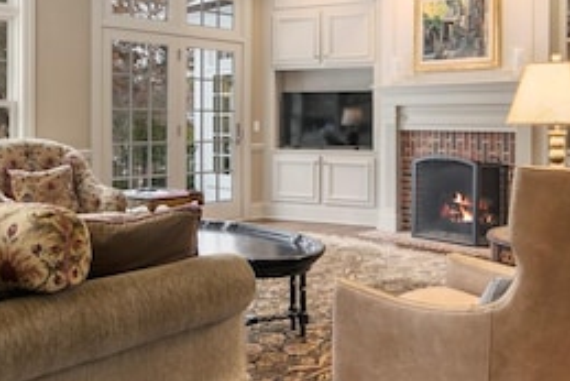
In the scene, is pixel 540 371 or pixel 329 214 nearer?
pixel 540 371

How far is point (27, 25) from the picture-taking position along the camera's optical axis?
5.35 meters

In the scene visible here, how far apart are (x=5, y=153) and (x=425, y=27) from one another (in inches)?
149

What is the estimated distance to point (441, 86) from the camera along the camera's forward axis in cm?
603

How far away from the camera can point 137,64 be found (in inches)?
245

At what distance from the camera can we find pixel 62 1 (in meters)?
5.57

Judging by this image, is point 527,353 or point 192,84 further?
point 192,84

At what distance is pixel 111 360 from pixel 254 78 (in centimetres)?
558

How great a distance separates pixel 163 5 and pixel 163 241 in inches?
189

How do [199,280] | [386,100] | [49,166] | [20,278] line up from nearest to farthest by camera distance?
[20,278] < [199,280] < [49,166] < [386,100]

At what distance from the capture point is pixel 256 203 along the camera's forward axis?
745 centimetres

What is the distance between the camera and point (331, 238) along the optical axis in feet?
20.0

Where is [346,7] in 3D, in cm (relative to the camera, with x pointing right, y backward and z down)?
(64, -674, -191)

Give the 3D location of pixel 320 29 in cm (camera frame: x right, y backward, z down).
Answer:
(37, -692, -172)

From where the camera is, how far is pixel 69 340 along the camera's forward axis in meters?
1.78

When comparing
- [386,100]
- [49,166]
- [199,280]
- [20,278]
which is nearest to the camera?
[20,278]

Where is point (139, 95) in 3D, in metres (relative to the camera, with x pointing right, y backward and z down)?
(-1.39, -6.29, -0.92)

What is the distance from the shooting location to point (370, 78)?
23.0 ft

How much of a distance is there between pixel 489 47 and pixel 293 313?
3291 millimetres

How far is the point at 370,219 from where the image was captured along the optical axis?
22.6 feet

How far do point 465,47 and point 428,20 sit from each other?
1.52ft

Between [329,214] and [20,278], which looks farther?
[329,214]

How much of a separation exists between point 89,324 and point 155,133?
4788 millimetres
